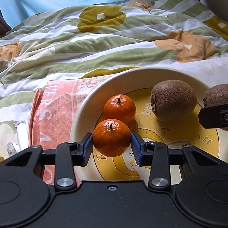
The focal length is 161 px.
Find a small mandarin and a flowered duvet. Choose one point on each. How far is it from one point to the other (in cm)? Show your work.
Small mandarin: at (119, 109), depth ~ 18.5 cm
Flowered duvet: at (93, 41), depth ~ 66.5 cm
Offset across the image ~ 28.2 cm
Depth offset = 66.5 - 18.5 = 48.0 cm
Straight-line distance = sqrt(offset across the image**2 + depth offset**2) = sqrt(28.2**2 + 48.0**2) = 55.7 cm
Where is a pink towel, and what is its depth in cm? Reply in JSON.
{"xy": [55, 110], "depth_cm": 23.5}
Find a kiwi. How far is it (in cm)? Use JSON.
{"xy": [174, 100], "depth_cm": 17.2}
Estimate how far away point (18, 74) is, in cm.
62.6
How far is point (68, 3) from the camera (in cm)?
114.5
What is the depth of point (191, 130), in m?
0.185
